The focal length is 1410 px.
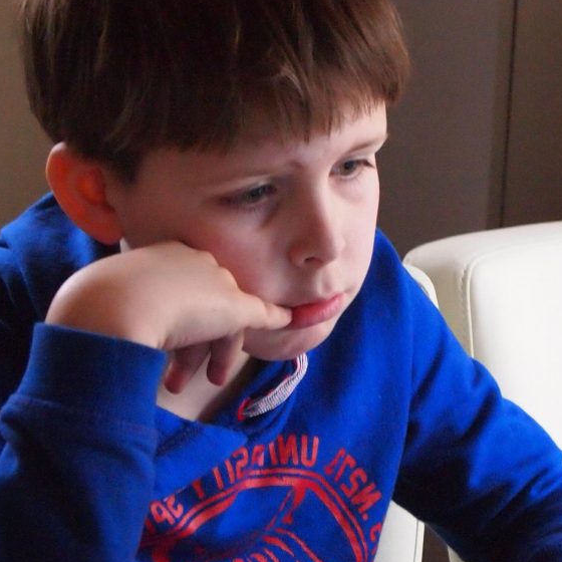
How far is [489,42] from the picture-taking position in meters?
2.00

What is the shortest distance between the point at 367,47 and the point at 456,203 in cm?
126

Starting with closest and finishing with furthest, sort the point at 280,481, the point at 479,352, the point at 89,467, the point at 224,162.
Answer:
1. the point at 89,467
2. the point at 224,162
3. the point at 280,481
4. the point at 479,352

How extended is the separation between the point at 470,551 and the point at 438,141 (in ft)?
3.76

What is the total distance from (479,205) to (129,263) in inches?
53.0

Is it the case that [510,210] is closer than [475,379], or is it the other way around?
[475,379]

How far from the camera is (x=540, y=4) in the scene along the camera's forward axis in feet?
6.52

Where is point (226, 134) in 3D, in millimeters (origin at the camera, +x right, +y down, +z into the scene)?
(-30, -82, 796)

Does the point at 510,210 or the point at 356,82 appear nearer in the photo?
the point at 356,82

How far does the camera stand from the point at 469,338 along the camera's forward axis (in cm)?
114

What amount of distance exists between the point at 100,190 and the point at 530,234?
0.46 meters

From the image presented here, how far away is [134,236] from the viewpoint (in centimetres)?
87

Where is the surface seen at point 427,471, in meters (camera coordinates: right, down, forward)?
(0.11, 0.14, 1.06)

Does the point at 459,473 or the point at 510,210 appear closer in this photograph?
the point at 459,473

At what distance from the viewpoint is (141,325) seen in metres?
0.72

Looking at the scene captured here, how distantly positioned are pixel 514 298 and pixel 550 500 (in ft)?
0.69

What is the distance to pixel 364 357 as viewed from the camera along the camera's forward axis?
1019 mm

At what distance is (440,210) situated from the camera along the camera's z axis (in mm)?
2122

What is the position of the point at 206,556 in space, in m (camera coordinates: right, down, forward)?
(-0.05, 0.18, 0.95)

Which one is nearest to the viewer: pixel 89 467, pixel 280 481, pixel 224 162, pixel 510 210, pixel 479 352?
pixel 89 467

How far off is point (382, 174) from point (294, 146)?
4.75 feet

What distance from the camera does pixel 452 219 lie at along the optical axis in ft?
6.89

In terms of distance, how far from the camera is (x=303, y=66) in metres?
0.81
